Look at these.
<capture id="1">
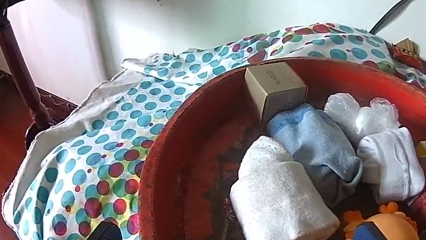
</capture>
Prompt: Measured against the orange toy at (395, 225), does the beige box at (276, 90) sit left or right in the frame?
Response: left

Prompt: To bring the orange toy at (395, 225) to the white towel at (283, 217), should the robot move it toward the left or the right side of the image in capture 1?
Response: left

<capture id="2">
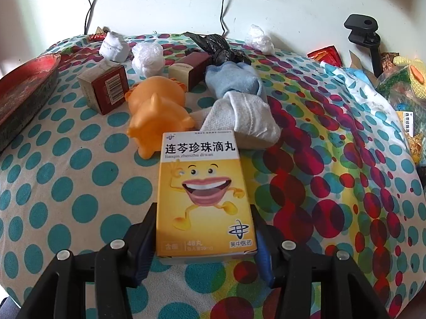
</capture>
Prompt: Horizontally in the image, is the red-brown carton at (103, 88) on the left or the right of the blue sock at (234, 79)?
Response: left

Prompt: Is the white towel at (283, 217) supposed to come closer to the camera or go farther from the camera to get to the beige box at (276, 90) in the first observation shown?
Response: farther

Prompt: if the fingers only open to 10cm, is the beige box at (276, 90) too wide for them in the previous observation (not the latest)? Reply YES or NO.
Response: NO

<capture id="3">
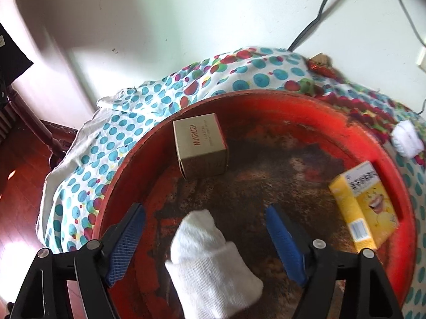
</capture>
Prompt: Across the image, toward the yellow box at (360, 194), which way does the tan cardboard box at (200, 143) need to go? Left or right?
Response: right

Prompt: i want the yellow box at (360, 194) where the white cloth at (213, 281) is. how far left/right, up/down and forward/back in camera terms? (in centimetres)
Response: left 14.7, down 4.0, back 3.9

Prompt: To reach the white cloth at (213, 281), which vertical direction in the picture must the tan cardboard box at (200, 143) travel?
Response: down

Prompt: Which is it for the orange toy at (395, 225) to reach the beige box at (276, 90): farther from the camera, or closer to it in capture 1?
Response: farther

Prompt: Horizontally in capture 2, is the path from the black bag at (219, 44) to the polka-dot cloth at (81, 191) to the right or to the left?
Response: left

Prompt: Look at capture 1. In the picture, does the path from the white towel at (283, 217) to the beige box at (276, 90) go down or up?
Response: up

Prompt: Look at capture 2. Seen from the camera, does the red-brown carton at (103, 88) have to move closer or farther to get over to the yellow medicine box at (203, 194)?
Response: closer

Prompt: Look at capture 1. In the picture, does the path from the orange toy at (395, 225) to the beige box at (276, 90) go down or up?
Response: up

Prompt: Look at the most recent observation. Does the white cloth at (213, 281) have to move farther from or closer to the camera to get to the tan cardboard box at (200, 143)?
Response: farther

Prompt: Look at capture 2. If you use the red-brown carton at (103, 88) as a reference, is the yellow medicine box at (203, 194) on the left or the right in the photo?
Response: right

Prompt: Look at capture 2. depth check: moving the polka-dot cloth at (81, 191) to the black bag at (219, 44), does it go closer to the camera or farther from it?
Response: farther

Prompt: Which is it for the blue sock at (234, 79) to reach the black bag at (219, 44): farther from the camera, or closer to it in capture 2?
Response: farther

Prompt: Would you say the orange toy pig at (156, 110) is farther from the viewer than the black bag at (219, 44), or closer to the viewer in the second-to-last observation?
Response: closer

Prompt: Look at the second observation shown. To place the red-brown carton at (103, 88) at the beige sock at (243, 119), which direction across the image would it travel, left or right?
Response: right

